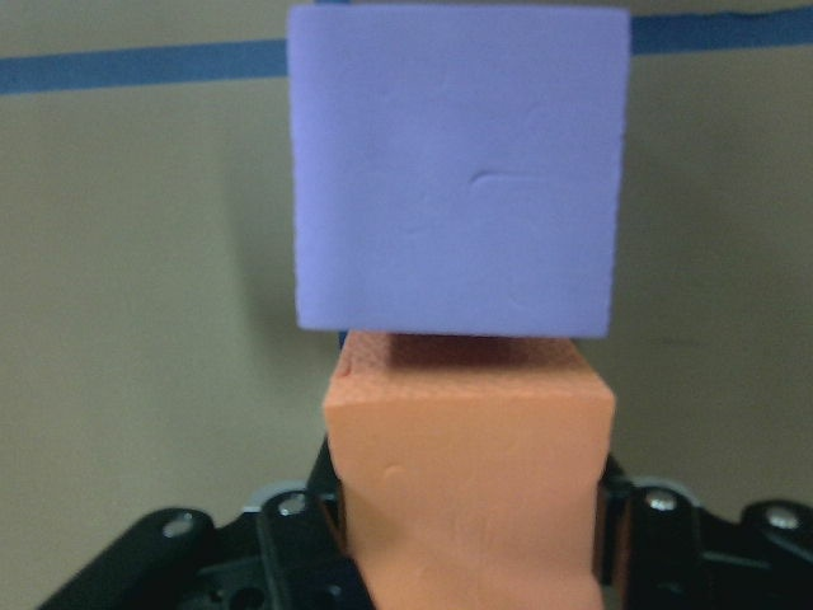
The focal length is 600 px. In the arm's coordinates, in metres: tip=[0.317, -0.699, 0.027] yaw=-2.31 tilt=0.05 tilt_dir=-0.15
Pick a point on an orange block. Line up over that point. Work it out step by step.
Orange block: pixel (470, 470)
Going straight down, the gripper lands at: (459, 447)
Offset right in the picture ≈ 0.002 m
Offset up in the picture ≈ 0.011 m (measured in the arm's xy plane; from this camera angle, the point appears below the landing spot)
Picture right, in the arm's axes = (cos(yaw), sin(yaw)) = (cos(-2.31), sin(-2.31)) = (-0.674, -0.739)
Picture up, in the arm's axes = (-sin(yaw), cos(yaw)) = (0.739, -0.674)
Move = offset right · picture right + offset up · picture up = 0.002 · (-0.674, -0.739) + 0.011 · (0.739, -0.674) = (0.007, -0.009) m
Goal = tip + move = (0.317, -0.699) + (0.007, -0.009) = (0.324, -0.708) m
Distance to move = √(0.007² + (-0.009)²) = 0.011 m
Lined up already (within 0.02 m)? 0.011 < 0.02, so yes
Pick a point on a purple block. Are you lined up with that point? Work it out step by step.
Purple block: pixel (457, 165)
Going straight down, the gripper lands at: (459, 447)
Offset right in the picture ≈ 0.000 m
Offset up in the picture ≈ 0.072 m
Picture right, in the arm's axes = (cos(yaw), sin(yaw)) = (cos(-2.31), sin(-2.31)) = (-0.674, -0.739)
Picture up, in the arm's axes = (-sin(yaw), cos(yaw)) = (0.739, -0.674)
Move = offset right · picture right + offset up · picture up = 0.000 · (-0.674, -0.739) + 0.072 · (0.739, -0.674) = (0.053, -0.049) m
Goal = tip + move = (0.317, -0.699) + (0.053, -0.049) = (0.370, -0.748) m
Distance to move = √(0.053² + (-0.049)²) = 0.072 m
Lined up (within 0.02 m)? 0.072 ≥ 0.02, so no
